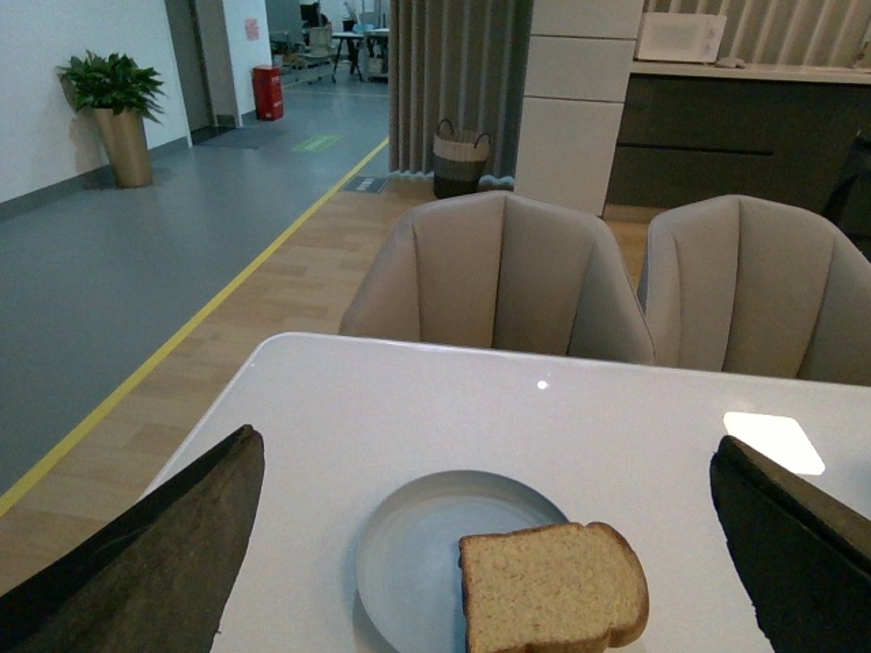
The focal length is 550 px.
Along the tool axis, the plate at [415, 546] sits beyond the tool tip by twenty-five centimetres.
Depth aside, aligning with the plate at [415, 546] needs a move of three centimetres left and thirty-four centimetres down.
